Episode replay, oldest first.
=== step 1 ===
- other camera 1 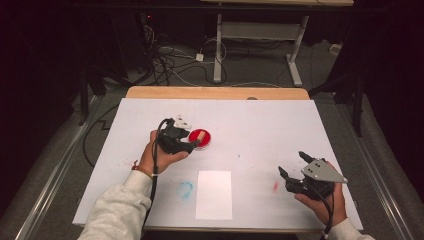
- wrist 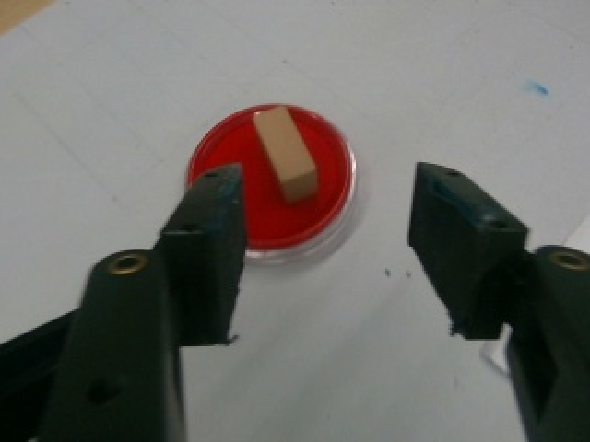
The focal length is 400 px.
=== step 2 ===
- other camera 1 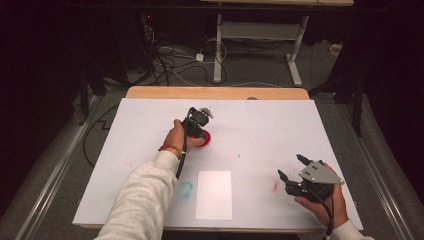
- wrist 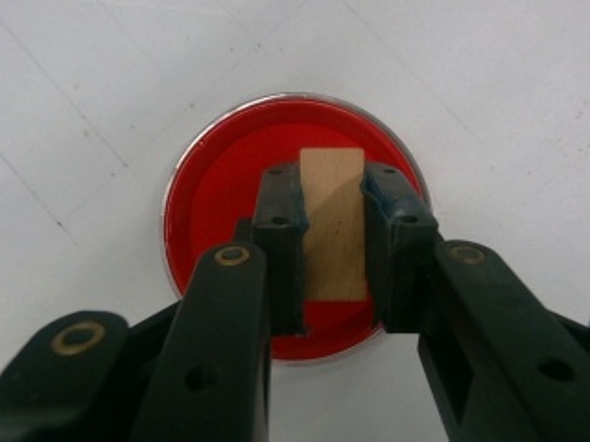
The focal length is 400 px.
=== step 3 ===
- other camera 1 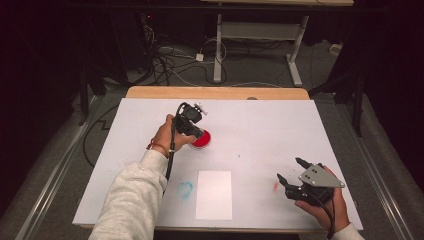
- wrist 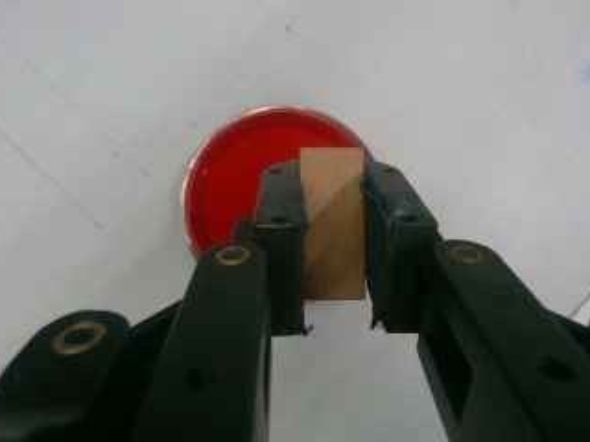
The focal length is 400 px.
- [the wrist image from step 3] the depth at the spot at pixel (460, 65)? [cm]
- 17.3 cm
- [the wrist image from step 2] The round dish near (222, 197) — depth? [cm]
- 12.0 cm
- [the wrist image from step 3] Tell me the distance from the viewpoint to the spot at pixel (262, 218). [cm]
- 8.4 cm
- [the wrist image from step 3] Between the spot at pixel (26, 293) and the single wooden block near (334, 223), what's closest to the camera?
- the single wooden block near (334, 223)
